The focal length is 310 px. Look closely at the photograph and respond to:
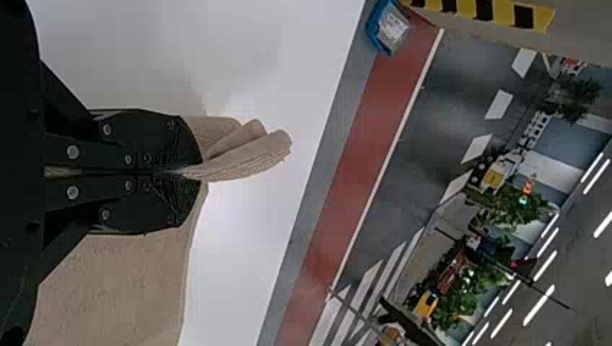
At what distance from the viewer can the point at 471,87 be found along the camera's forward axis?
13.440ft

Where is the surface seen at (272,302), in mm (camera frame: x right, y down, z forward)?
(-289, 1107, 2644)

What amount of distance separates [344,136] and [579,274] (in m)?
6.639

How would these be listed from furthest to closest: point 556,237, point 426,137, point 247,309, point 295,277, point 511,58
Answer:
point 556,237
point 511,58
point 426,137
point 295,277
point 247,309

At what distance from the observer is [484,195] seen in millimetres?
7772

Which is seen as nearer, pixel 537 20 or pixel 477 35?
pixel 537 20

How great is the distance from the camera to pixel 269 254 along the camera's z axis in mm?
522

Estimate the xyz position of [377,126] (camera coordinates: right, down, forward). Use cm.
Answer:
(58.7, -37.6, 258.1)

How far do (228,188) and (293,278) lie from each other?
8.311 ft

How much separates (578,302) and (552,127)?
31.566 feet

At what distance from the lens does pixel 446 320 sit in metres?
9.220

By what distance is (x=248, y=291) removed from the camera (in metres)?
0.533

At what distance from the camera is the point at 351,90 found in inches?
80.42

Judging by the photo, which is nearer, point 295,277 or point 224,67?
point 224,67

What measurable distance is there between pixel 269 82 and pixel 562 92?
15.119 metres

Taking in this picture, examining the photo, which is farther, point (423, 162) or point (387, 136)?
point (423, 162)

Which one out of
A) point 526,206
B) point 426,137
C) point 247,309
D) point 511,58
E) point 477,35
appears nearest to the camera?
point 247,309

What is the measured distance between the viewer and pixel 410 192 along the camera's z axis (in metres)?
4.291

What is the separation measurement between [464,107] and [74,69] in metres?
4.823

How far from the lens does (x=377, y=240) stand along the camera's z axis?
4.170 metres

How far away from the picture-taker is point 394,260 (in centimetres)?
555.5

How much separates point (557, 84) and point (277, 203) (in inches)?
594.15

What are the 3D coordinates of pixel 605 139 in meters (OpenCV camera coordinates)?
(10.926, -1.192, 11.313)
